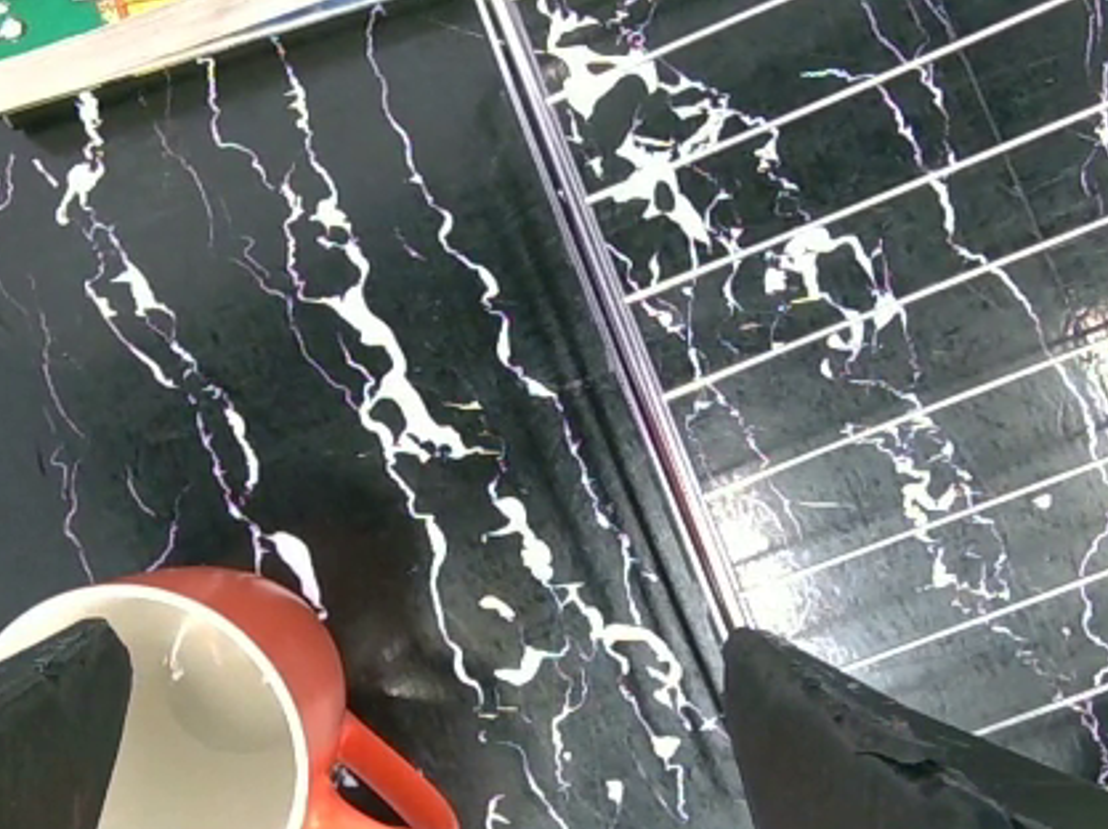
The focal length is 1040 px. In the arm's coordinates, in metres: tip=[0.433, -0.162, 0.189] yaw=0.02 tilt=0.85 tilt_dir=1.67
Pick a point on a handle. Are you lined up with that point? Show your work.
Handle: pixel (413, 793)
Spot straight below the gripper: (478, 562)
Error right in the image ≈ -0.015 m
Error up in the image ≈ -0.060 m
Image right, in the arm's axes = (cos(yaw), sin(yaw)) = (cos(0.02), sin(0.02)) = (1.000, 0.020)
Image up, in the arm's axes = (-sin(yaw), cos(yaw)) = (-0.020, 1.000)
Move = error right * image right + error up * image up = -0.015 * (1.000, 0.020) + (-0.060) * (-0.020, 1.000) = (-0.014, -0.060) m
Goal = tip + move = (0.433, -0.162) + (-0.014, -0.060) = (0.419, -0.222) m
Length of the move = sqrt((-0.014)^2 + (-0.060)^2) = 0.062 m
Lined up (within 0.02 m)? 0.062 >= 0.02, so no
